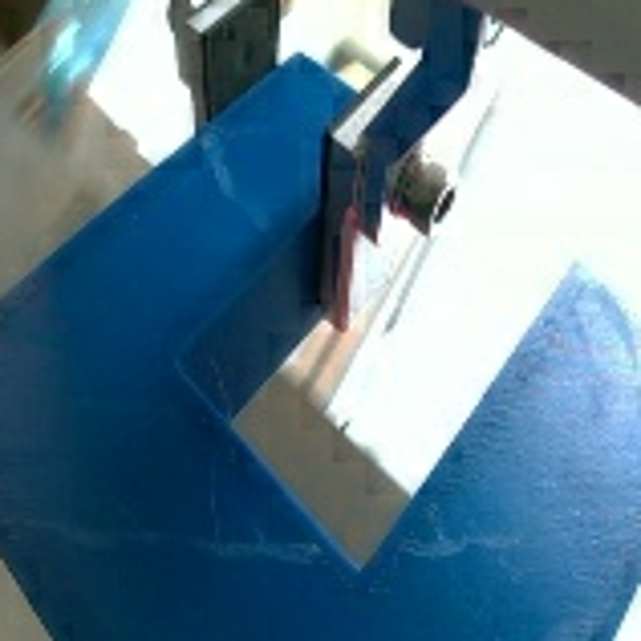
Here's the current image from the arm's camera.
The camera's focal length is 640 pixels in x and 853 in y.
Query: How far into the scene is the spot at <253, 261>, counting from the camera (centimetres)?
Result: Maybe 11.9 centimetres.
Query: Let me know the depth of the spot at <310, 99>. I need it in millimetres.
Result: Looks like 140 millimetres.
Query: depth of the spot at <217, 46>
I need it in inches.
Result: I'd estimate 5.1 inches.
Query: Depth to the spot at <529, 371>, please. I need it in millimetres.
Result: The depth is 111 millimetres.
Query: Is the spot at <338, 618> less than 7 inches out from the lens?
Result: Yep.
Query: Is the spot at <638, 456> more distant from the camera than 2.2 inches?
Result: Yep.
